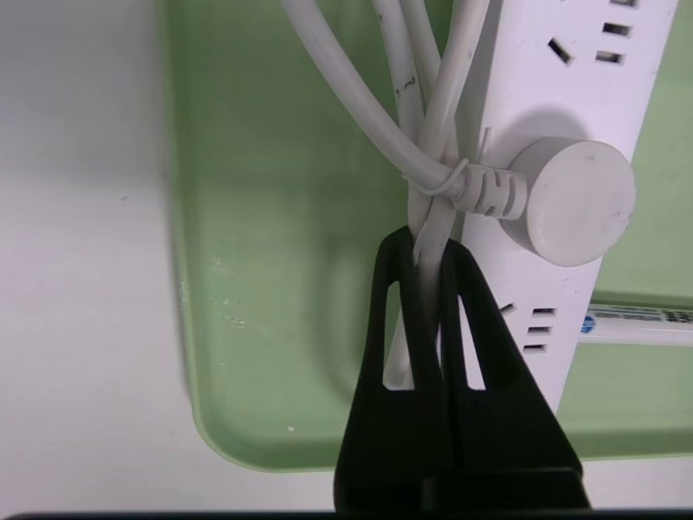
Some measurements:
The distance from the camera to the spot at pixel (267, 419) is 20 centimeters.
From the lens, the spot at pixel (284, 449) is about 21 centimeters away.
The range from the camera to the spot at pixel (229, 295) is 18 centimeters.
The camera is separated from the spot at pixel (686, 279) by 19 centimeters.
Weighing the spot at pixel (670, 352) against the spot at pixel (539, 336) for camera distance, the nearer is the spot at pixel (539, 336).
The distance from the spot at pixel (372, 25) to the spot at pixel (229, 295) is 10 centimeters.
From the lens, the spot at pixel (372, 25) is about 14 centimeters away.
